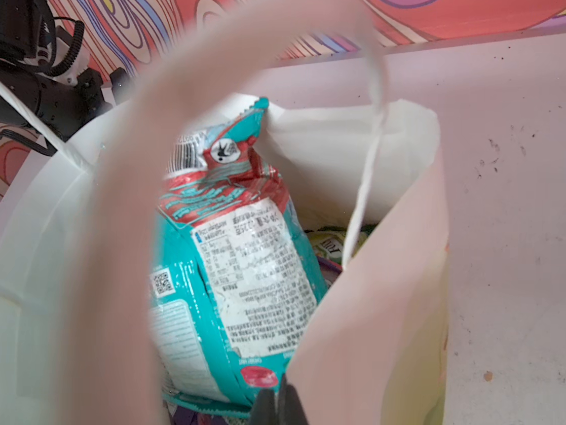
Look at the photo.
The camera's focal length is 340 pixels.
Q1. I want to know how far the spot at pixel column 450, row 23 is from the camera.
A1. 48.5 centimeters.

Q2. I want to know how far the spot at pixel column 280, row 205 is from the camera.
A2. 15.5 centimeters.

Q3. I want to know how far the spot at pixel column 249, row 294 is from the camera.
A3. 15.8 centimeters.

